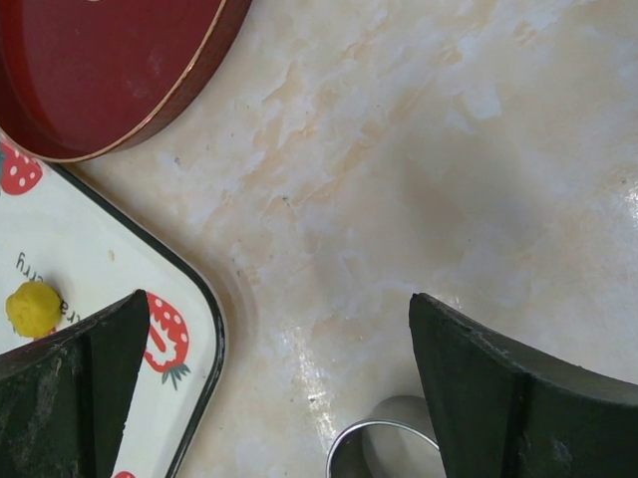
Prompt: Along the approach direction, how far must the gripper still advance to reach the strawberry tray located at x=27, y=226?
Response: 15.9 cm.

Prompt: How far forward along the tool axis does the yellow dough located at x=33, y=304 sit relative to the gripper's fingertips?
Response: 9.0 cm.

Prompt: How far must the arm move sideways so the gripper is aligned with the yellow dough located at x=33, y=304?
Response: Left: 18.7 cm.

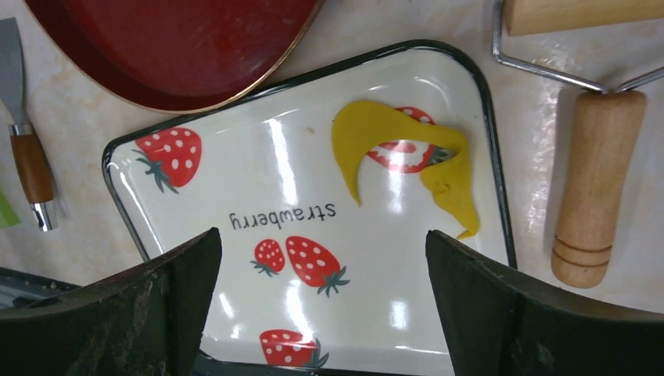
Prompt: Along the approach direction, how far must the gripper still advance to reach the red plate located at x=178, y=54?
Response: 17.6 cm.

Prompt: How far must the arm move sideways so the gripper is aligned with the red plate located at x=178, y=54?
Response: Left: 11.8 cm.

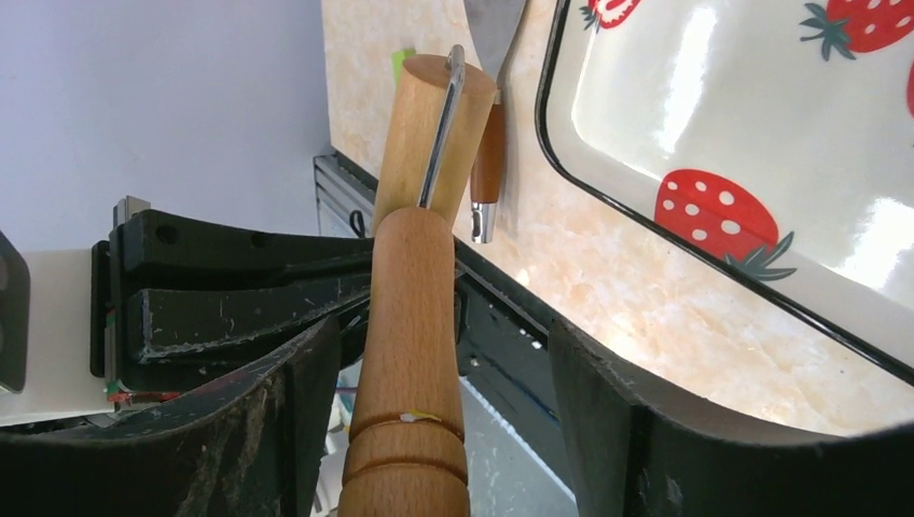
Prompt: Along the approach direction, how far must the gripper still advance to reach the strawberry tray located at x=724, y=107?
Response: 12.8 cm.

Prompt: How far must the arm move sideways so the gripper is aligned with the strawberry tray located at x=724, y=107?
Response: Right: 13.9 cm.

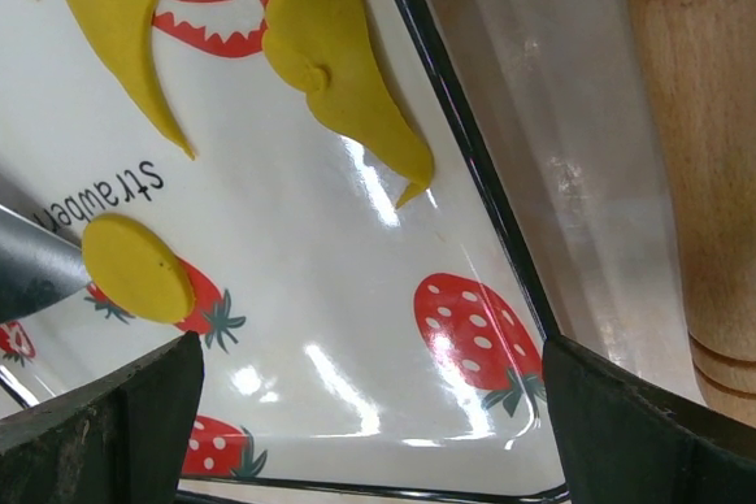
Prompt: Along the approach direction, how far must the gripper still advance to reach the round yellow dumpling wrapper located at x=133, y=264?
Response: 7.2 cm.

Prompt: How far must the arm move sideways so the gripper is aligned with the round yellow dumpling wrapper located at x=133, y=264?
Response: Left: 10.2 cm.

